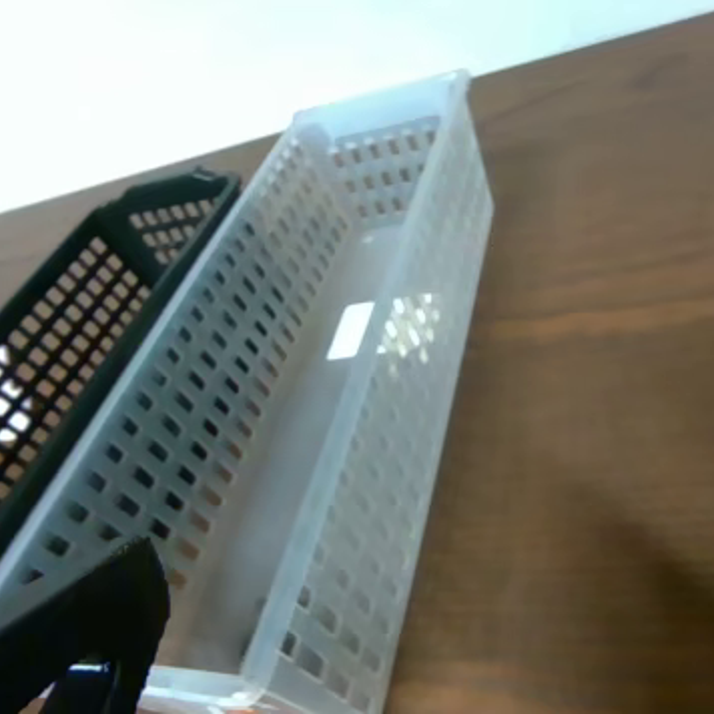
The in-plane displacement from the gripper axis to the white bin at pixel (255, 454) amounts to 4.2 inches left and 4.7 inches down.
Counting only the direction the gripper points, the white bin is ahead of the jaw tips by 8.5 inches.
